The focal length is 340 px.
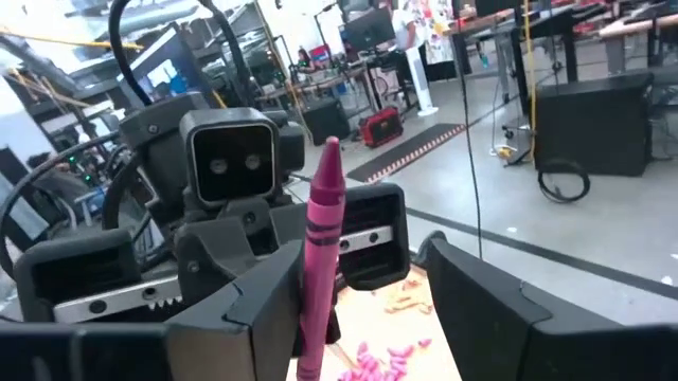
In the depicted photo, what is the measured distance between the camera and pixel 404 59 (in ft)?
15.41

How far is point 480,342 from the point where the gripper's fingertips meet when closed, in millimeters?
42

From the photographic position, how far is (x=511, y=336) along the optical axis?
6.5cm

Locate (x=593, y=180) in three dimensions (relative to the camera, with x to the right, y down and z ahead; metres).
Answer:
(1.671, -0.083, 2.207)

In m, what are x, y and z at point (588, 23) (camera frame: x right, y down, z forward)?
(1.924, -1.294, 2.592)

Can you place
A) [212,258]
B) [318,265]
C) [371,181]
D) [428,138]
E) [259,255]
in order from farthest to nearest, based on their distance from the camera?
[428,138] → [371,181] → [259,255] → [212,258] → [318,265]

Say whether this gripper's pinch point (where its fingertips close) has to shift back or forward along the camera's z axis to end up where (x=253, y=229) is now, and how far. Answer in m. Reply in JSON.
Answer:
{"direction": "forward", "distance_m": 0.072}

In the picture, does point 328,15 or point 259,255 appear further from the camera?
point 328,15

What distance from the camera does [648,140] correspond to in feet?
6.67

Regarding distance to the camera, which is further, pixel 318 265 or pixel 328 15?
pixel 328 15

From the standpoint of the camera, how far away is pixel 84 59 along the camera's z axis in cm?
433.6

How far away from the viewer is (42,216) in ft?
13.34

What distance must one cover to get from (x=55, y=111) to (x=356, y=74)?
4.00m

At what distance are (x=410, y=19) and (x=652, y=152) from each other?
9.855 ft

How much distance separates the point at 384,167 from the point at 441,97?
2.32m

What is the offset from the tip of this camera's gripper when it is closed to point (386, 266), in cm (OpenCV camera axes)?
(2.1, 2.8, 11.2)

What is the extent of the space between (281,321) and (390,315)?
1.996 ft

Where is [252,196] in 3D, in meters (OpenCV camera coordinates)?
(-0.047, 0.002, 0.194)

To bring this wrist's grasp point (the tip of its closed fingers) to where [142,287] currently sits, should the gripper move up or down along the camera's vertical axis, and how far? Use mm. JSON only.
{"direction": "down", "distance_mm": 24}

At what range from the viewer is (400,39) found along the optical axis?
4382mm

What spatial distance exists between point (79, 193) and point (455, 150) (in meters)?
4.36

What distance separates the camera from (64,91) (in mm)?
4333

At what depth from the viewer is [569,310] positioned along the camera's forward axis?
63mm

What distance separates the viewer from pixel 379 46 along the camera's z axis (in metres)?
4.58

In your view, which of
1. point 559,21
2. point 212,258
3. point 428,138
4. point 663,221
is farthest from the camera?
point 428,138

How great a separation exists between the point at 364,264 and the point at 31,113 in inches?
231.62

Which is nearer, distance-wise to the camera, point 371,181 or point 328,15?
point 371,181
